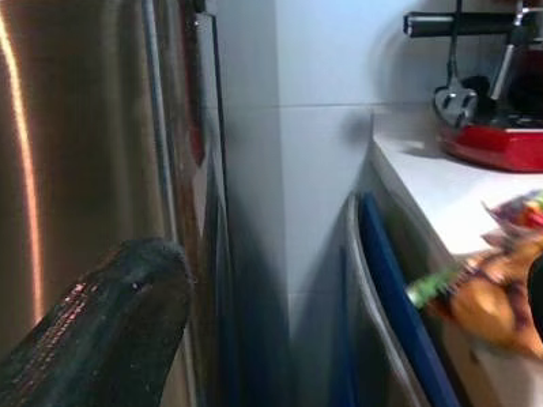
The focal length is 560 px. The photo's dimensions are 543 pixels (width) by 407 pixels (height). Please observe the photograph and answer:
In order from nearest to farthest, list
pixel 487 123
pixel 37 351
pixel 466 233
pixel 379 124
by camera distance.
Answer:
pixel 37 351 < pixel 466 233 < pixel 487 123 < pixel 379 124

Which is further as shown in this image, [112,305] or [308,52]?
[308,52]

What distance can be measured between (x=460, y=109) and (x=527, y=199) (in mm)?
321

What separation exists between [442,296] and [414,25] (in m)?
0.38

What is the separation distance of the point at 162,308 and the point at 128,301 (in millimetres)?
12

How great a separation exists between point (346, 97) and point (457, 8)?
175 mm

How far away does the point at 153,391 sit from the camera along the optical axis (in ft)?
0.28

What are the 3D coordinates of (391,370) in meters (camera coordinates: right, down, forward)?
(0.093, 0.131, 0.425)

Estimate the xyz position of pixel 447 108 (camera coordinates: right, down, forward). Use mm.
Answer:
(199, -108, 617)

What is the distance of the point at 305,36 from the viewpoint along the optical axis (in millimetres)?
703

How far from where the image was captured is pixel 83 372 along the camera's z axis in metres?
0.07

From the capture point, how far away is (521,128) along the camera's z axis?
54.0cm

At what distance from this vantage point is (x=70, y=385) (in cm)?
6.4

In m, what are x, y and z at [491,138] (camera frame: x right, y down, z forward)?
(0.225, -0.067, 0.550)

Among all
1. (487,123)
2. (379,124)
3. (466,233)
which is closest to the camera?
(466,233)

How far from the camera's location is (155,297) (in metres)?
0.09

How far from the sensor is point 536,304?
0.10 meters

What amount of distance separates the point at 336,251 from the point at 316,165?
12.8cm

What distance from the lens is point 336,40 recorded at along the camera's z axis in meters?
0.70

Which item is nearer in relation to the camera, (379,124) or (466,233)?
(466,233)

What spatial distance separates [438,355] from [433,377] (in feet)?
0.14

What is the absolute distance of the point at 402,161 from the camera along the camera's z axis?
2.008ft

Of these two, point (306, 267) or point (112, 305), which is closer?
point (112, 305)
